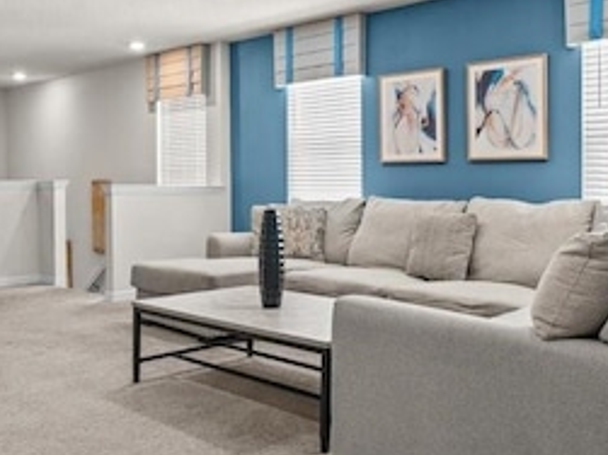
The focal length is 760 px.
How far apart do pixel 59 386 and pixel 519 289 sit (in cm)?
246

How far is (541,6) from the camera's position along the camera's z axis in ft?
16.2

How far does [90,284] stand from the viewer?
7888 millimetres

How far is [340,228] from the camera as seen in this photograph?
216 inches

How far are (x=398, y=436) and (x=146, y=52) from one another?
6.33 meters

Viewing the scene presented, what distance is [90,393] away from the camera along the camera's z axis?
12.1 feet

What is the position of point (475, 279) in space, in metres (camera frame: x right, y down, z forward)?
(1.03, 0.30, 4.60)

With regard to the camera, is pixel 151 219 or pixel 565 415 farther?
pixel 151 219

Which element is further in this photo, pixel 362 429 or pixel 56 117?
pixel 56 117

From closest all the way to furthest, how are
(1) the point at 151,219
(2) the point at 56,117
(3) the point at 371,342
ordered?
1. (3) the point at 371,342
2. (1) the point at 151,219
3. (2) the point at 56,117

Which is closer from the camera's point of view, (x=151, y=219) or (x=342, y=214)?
(x=342, y=214)

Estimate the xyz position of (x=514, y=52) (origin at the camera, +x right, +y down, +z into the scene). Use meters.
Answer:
(1.42, -1.19, 5.09)

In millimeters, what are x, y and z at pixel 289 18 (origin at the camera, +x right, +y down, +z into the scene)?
(-121, -1759, 6288)

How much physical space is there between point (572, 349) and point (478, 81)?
11.8ft

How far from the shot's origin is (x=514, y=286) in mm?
4309

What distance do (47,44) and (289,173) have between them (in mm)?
2788

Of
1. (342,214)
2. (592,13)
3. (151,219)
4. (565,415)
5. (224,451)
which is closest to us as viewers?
(565,415)

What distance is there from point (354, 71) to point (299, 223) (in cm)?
136

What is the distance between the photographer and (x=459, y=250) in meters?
4.61

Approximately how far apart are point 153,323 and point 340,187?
9.08 ft

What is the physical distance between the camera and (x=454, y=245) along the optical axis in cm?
463

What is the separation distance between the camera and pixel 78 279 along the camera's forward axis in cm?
816

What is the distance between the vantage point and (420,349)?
7.53ft
